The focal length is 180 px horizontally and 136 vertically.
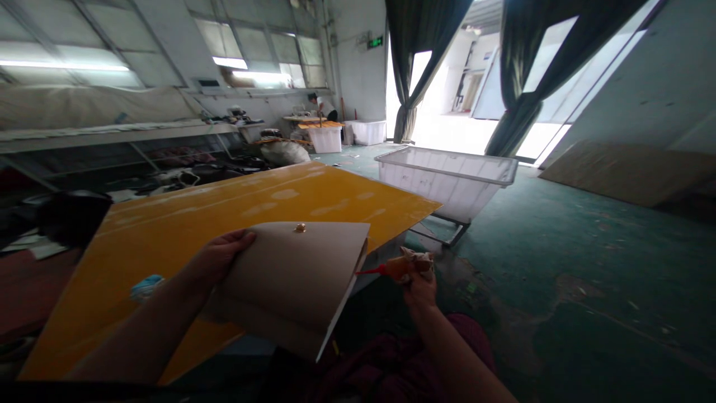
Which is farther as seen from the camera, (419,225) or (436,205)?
(419,225)

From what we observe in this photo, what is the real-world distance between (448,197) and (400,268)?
738 mm

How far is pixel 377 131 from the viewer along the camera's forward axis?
4.622 m

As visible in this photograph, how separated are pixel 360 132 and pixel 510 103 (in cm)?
289.3

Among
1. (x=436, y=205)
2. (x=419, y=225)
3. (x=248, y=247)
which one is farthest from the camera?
(x=419, y=225)

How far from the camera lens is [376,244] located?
512 millimetres

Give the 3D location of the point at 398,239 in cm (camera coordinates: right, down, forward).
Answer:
(19.0, 24.7, 93.0)

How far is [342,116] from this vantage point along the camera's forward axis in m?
5.645

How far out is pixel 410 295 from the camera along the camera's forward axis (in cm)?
35.5

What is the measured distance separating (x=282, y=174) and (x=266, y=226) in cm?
80.9

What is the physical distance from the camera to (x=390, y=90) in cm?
422.8

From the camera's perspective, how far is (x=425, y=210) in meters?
0.675

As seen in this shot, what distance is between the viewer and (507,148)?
120.43 inches

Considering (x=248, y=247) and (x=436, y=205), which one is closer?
(x=248, y=247)

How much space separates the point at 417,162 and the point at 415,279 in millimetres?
1263

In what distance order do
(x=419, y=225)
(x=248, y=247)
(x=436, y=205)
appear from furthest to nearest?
1. (x=419, y=225)
2. (x=436, y=205)
3. (x=248, y=247)

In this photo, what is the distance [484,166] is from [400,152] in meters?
0.600

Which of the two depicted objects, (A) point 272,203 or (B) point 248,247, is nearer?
(B) point 248,247

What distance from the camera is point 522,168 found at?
10.521 ft

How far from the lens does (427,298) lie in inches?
13.14

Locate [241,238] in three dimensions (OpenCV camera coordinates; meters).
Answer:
(-0.197, 0.076, 0.293)

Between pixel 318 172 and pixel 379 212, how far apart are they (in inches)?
23.27

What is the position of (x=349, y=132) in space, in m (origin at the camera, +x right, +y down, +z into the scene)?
(-0.307, -2.372, 4.472)
